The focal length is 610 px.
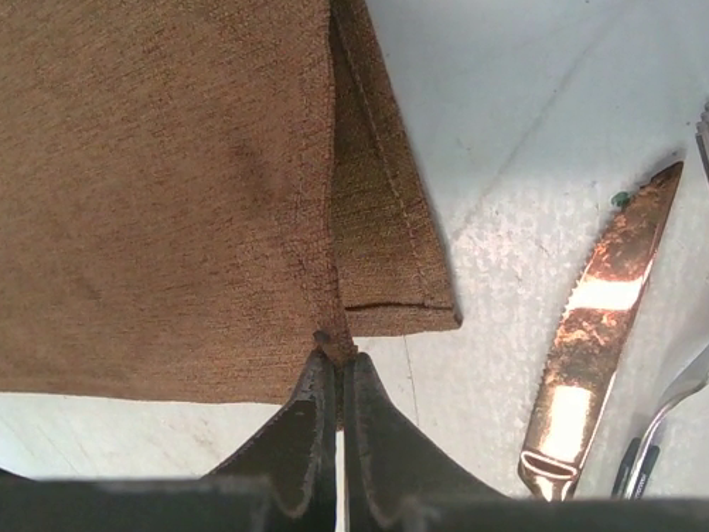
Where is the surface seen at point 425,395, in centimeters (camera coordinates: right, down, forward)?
(2.4, 4.5, 21.1)

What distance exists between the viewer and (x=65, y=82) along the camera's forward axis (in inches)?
7.95

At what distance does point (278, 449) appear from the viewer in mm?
86

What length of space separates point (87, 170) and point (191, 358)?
0.08 m

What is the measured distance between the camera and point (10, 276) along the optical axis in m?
0.28

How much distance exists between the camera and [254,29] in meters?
0.16

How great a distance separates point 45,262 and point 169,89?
4.65 inches

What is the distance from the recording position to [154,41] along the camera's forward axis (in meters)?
0.18

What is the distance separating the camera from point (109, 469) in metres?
0.36

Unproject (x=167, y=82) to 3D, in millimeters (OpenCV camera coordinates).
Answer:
(-56, -55, 184)

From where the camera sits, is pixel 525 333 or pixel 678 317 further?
pixel 525 333

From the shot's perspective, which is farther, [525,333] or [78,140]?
[78,140]

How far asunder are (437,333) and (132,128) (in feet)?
0.39

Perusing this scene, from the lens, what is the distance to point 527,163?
152 millimetres

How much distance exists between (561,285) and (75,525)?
5.99 inches

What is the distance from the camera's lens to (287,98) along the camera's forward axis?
0.17 meters

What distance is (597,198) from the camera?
0.488 feet

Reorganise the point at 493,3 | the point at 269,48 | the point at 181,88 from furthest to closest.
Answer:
the point at 181,88 > the point at 269,48 > the point at 493,3

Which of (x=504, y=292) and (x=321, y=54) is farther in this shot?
(x=504, y=292)

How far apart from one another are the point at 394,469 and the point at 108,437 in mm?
308

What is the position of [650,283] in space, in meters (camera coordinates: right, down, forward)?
(0.075, 0.005, 0.154)

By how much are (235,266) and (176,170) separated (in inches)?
1.46

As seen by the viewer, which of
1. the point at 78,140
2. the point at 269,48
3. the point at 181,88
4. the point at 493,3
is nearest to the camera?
the point at 493,3
